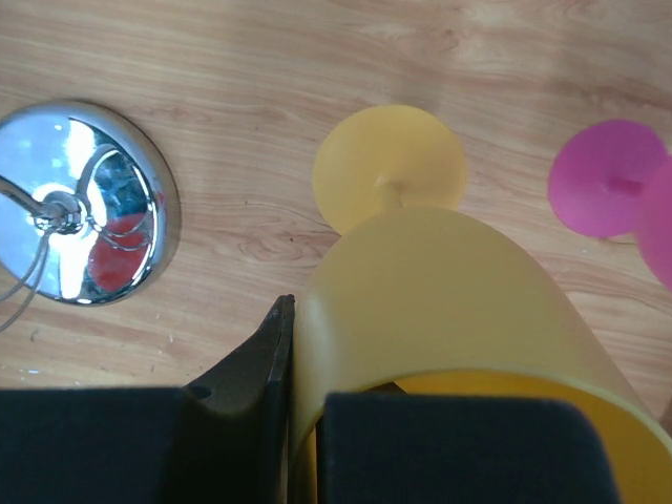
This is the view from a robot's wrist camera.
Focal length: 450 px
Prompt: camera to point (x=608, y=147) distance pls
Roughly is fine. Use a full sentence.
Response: Point (x=608, y=147) sits 284 mm from the camera.

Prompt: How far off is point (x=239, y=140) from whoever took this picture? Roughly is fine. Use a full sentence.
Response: By my estimate, point (x=239, y=140) is 301 mm from the camera.

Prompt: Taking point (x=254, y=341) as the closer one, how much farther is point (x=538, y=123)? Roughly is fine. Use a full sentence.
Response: Compared with point (x=254, y=341), point (x=538, y=123) is farther from the lens by 183 mm.

